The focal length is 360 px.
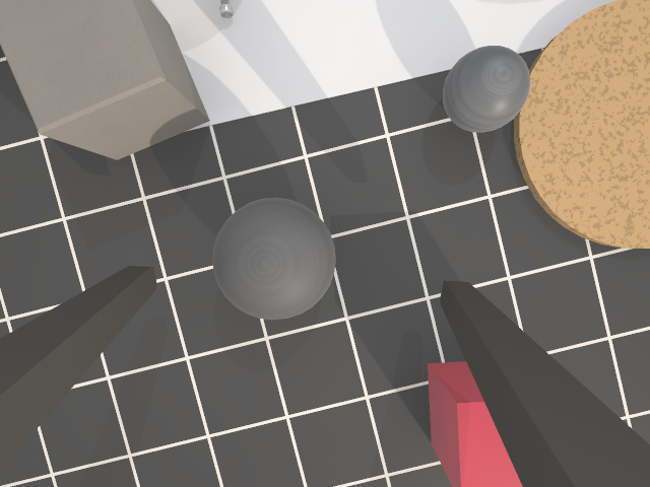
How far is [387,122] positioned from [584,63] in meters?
0.074

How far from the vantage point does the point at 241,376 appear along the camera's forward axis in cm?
14.0

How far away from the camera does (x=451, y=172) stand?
0.136 meters

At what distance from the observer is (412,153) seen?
13.6cm

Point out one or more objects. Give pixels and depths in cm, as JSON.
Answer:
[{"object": "block", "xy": [465, 430], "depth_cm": 10.7}, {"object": "coaster", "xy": [592, 126], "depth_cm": 13.1}, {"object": "ball", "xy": [273, 259], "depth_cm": 9.8}]

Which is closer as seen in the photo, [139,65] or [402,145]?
[139,65]

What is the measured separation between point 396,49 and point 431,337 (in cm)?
11.1

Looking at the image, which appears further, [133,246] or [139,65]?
[133,246]

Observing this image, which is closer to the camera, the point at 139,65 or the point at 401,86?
the point at 139,65

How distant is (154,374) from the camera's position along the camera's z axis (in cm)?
14.0

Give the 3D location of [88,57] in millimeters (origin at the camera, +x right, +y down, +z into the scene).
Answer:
(-64, -51, 97)

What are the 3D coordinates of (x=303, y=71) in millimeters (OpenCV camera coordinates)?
(-8, -65, 135)

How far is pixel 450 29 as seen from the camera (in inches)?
5.28

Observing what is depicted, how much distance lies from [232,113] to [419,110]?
0.071 metres

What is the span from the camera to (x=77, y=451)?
0.465ft

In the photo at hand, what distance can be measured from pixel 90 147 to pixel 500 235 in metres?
0.149

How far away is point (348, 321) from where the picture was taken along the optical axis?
139mm

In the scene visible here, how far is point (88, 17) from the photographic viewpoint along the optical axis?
0.319ft
